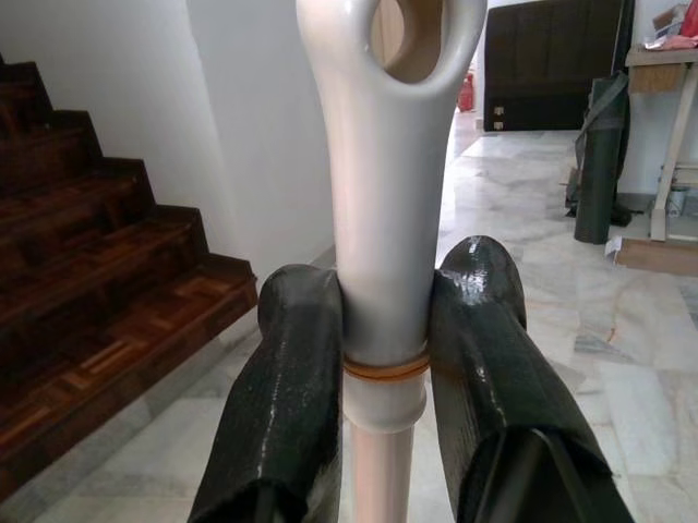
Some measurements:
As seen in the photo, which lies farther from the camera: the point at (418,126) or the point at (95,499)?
The point at (95,499).

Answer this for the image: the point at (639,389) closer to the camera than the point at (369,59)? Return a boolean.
False

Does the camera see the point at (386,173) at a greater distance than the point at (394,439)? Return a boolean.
False

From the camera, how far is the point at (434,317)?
9 centimetres.

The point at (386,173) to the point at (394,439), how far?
8 centimetres.

